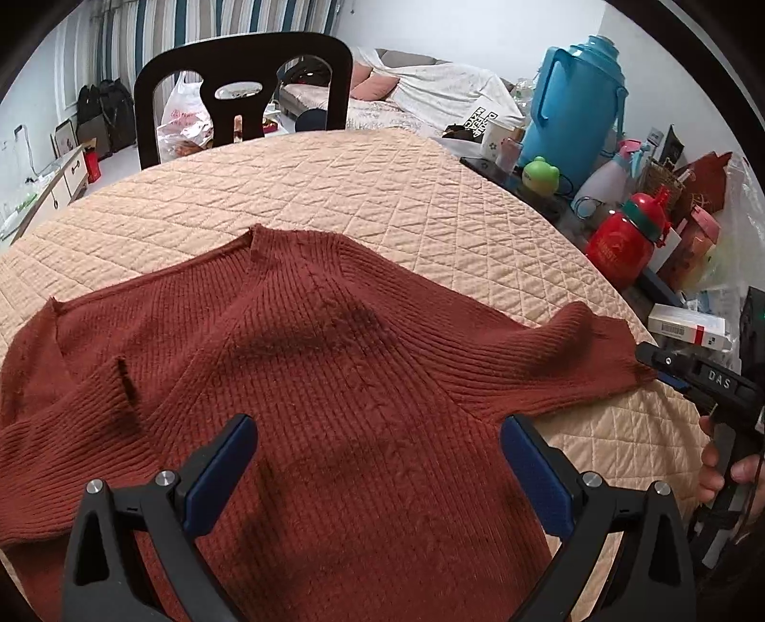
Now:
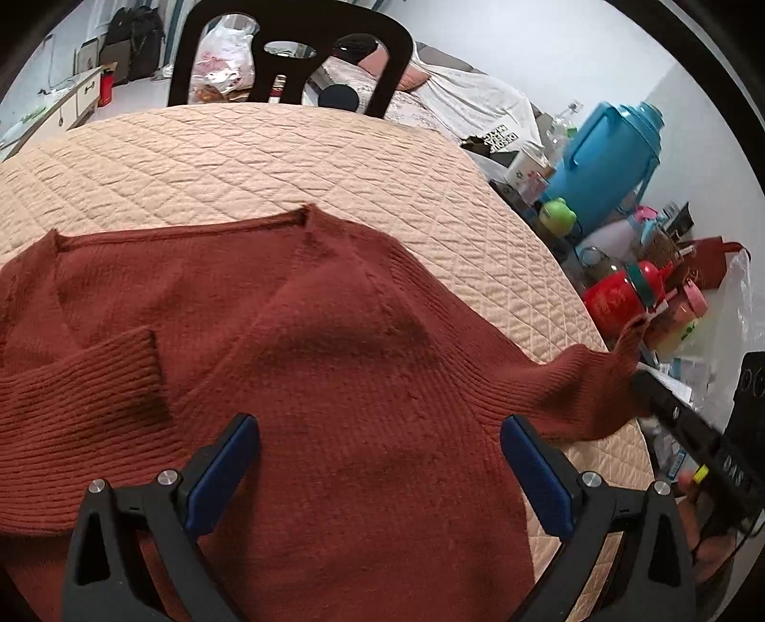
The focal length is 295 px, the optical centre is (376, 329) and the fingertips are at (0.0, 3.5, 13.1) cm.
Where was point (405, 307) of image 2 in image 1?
[348, 296]
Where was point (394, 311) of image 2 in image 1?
[337, 302]
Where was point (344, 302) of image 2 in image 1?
[286, 304]
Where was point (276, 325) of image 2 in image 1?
[224, 337]
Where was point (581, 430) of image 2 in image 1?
[594, 390]
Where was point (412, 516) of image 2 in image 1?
[376, 512]
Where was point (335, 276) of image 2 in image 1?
[279, 283]
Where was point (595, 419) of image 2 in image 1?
[608, 374]
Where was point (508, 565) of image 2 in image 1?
[512, 562]
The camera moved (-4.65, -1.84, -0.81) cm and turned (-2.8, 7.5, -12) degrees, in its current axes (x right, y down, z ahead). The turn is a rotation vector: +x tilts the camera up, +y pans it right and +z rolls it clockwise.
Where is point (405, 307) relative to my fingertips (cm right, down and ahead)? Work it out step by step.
In image 1: (348, 296)
Lens distortion: small
With the camera's turn undone = (348, 296) rotated by (2.8, -7.5, 12) degrees = (318, 271)
Shift in x = 318 - 405 = -87 px
Pixels from centre = 318 - 376 = -58 px
Depth = (focal length × move right - pixels from centre × move ahead) / shift = (295 × (-4.65) - (-58) × (-0.81)) / (-87) = (-1371.75 - 46.98) / (-87) = -1418.73 / (-87) = 16.3 cm
Right of the camera = (x - centre x) × depth / focal length = (405 - 376) × 16.3 / 295 = 1.6 cm
Down from the camera = (y - centre y) × depth / focal length = (307 - 329) × 16.3 / 295 = -1.2 cm
Offset = (right, down, depth) - fingertips = (1.6, -1.2, 16.3) - (0.0, 3.5, 13.1) = (1.6, -4.7, 3.2) cm
Would the fingertips close on that exact spot? no
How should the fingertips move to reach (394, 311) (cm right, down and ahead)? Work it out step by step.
In image 1: (337, 302)
Lens distortion: small
With the camera's turn undone = (337, 302) rotated by (2.8, -7.5, 12) degrees = (305, 275)
Shift in x = 305 - 394 = -89 px
Pixels from centre = 305 - 376 = -71 px
Depth = (focal length × move right - pixels from centre × move ahead) / shift = (295 × (-4.65) - (-71) × (-0.81)) / (-89) = (-1371.75 - 57.51) / (-89) = -1429.26 / (-89) = 16.1 cm
Right of the camera = (x - centre x) × depth / focal length = (394 - 376) × 16.1 / 295 = 1.0 cm
Down from the camera = (y - centre y) × depth / focal length = (311 - 329) × 16.1 / 295 = -1.0 cm
Offset = (right, down, depth) - fingertips = (1.0, -1.0, 16.1) - (0.0, 3.5, 13.1) = (1.0, -4.5, 3.0) cm
Would the fingertips close on that exact spot? no
